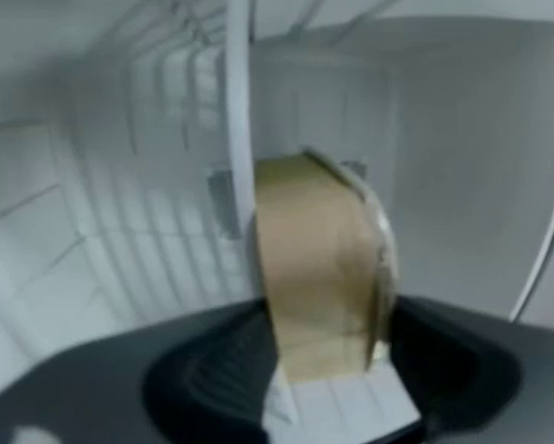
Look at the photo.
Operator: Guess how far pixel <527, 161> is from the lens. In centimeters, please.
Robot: 9.6 cm, roughly.
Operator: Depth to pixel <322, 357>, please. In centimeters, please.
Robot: About 9.3 cm from the camera.
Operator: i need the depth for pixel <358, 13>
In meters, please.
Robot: I'd say 0.107 m.
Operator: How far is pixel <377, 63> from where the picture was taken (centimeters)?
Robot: Somewhere near 20.9 cm.
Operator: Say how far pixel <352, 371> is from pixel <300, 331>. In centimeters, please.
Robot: About 4.1 cm apart.
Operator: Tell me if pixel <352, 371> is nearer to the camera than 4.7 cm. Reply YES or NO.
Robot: NO
